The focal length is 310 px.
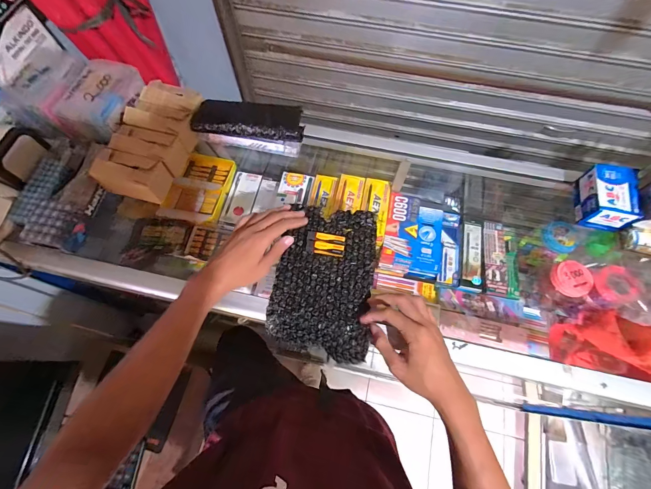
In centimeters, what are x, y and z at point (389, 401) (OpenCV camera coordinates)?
(27.4, 66.9, 130.6)

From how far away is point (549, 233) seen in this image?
0.654 meters

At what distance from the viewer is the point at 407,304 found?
1.376 ft

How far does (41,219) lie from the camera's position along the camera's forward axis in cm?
45.3

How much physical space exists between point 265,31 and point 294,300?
0.725m

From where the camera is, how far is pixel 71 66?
0.517 meters

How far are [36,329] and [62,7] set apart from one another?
0.665 metres

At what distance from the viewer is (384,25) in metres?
0.723

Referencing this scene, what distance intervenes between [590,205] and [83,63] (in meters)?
0.871

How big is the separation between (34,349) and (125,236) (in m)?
0.320

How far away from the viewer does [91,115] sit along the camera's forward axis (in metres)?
0.503

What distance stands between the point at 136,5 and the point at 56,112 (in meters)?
0.303

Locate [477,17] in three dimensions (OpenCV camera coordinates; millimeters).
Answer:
(334, -501, 675)

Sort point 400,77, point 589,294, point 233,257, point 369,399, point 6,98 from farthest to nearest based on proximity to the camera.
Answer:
point 369,399, point 400,77, point 589,294, point 6,98, point 233,257

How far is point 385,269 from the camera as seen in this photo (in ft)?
2.280

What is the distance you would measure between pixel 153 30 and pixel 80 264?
584mm

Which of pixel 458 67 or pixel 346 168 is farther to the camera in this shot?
pixel 458 67

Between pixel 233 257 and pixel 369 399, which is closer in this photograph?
pixel 233 257

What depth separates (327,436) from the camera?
411 millimetres

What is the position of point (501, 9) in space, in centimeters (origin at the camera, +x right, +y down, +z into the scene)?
(37.3, -50.0, 65.2)

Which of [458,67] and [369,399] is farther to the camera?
[369,399]

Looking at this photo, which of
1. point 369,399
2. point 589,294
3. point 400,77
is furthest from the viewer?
point 369,399

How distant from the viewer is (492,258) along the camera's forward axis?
69.5 cm
